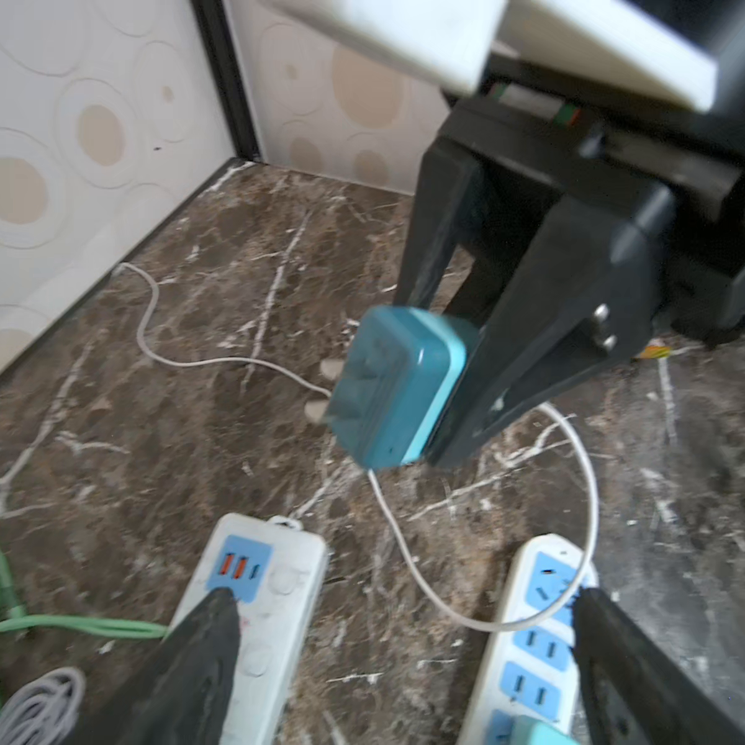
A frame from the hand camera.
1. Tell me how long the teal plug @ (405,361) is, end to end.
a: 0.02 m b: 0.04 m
b
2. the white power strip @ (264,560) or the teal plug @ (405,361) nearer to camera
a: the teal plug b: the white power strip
a
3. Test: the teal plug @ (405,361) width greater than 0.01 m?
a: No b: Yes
b
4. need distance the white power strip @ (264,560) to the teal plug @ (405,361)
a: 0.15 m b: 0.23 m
b
